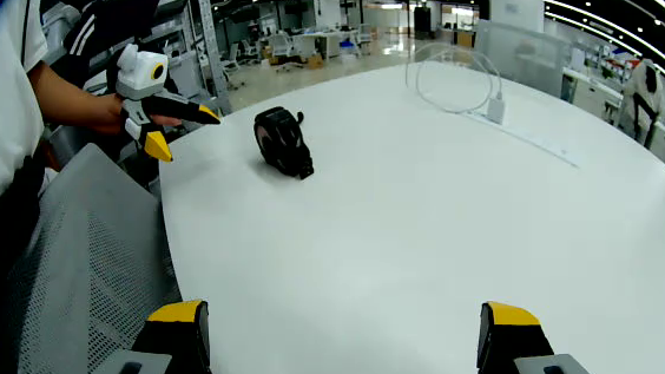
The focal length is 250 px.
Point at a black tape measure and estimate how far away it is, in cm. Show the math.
Location: (280, 140)
Edge pixels: (276, 108), (288, 175)
Apparent size = sqrt((288 - 276)^2 + (175 - 108)^2) = 68 px
Actual size ≈ 9.5 cm
Depth = focal length * actual size / apparent size = 250 * 9.5 / 68 = 34.9 cm
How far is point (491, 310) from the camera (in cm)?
8.7
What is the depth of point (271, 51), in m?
4.549
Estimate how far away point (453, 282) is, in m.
0.193
